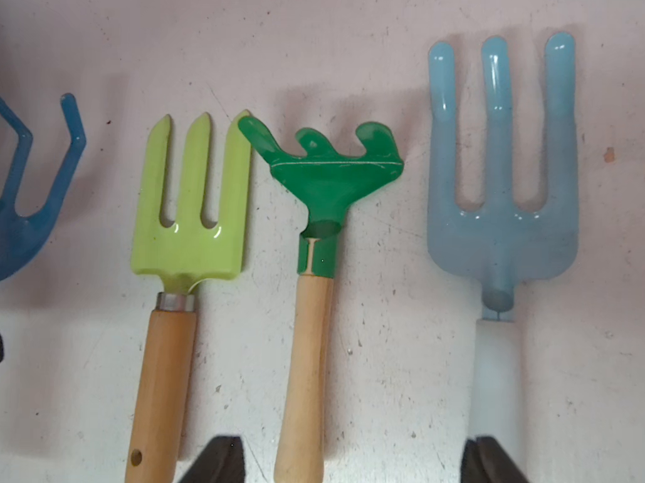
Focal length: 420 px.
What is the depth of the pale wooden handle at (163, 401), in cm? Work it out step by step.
Real size ≈ 2.3 cm
Edge pixels: (137, 398), (184, 405)
Size in pixels = √((184 − 137)² + (405 − 398)²) = 48 px
Distance = focal length × real size ÷ size in pixels = 420 × 2.3 ÷ 48 = 20.1 cm
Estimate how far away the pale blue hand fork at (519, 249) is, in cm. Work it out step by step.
Real size ≈ 6.3 cm
Edge pixels: (429, 249), (576, 249)
Size in pixels = 576 − 429 = 147 px
Distance = focal length × real size ÷ size in pixels = 420 × 6.3 ÷ 147 = 18.0 cm
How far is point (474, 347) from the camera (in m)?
0.193
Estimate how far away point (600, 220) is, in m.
0.187
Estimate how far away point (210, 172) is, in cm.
24.1
